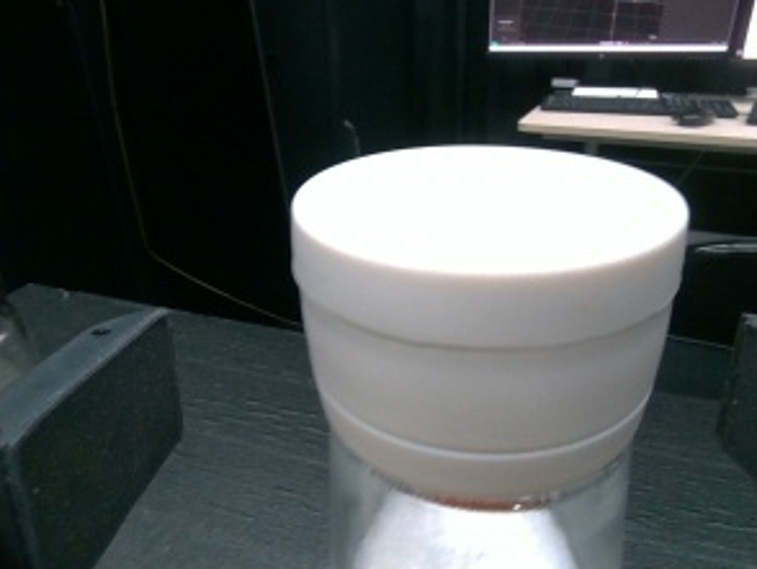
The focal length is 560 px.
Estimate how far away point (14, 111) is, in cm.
109.0
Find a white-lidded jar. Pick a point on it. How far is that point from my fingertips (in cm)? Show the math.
Where the fingertips would meet: pixel (440, 320), depth ≈ 11.2 cm
White-lidded jar: pixel (490, 256), depth ≈ 6.5 cm
Ahead = object depth − fingertip depth = 6.5 − 11.2 = -4.7 cm
Right of the fingertips ≈ 0.2 cm
Down from the fingertips ≈ -1.0 cm
Total distance = √(ahead² + right² + down²) = √((-4.7)² + 0.2² + (-1.0)²) = 4.8 cm
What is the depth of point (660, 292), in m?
0.072
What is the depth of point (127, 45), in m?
1.224
